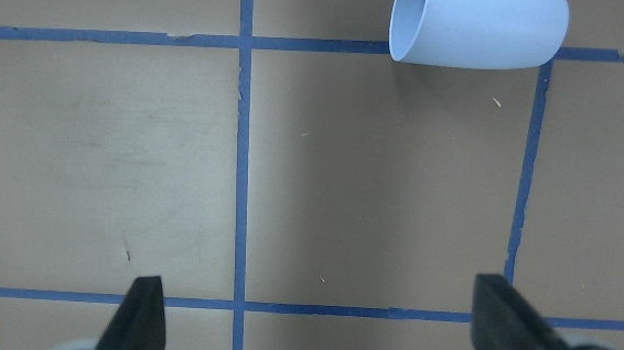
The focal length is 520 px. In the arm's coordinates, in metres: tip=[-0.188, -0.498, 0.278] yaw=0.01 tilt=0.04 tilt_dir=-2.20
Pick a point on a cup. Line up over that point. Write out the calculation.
Cup: at (465, 13)
Where the gripper would land: (309, 128)
Offset right in the picture: about 0.100 m
Offset up in the picture: about 0.087 m
Picture right, in the arm's axes = (cos(yaw), sin(yaw)) = (cos(0.01), sin(0.01)) = (1.000, 0.010)
Picture up, in the arm's axes = (-sin(yaw), cos(yaw)) = (-0.010, 1.000)
Move = offset right * picture right + offset up * picture up = 0.100 * (1.000, 0.010) + 0.087 * (-0.010, 1.000) = (0.099, 0.088) m
Target = tip + move = (-0.188, -0.498) + (0.099, 0.088) = (-0.089, -0.410) m
Length of the move = sqrt(0.099^2 + 0.088^2) = 0.132 m
Lined up to begin with (within 0.02 m)? 0.132 >= 0.02, so no
